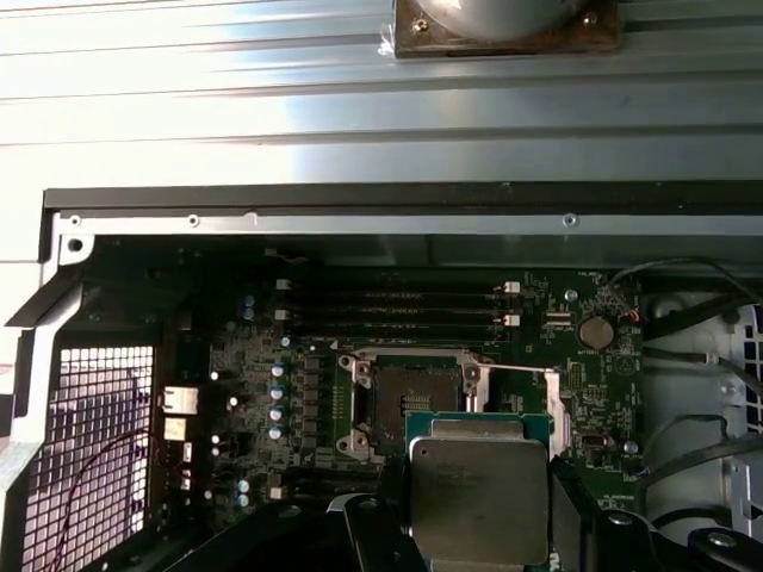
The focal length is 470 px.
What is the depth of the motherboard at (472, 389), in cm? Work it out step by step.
Physical size ≈ 27.6 cm
Opposite edges: (215, 397), (641, 385)
Apparent size = sqrt((641 - 215)^2 + (397 - 385)^2) = 426 px
Depth = focal length * physical size / apparent size = 470 * 27.6 / 426 = 30.5 cm
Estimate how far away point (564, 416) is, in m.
0.24
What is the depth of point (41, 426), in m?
0.19
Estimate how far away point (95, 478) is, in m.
0.24
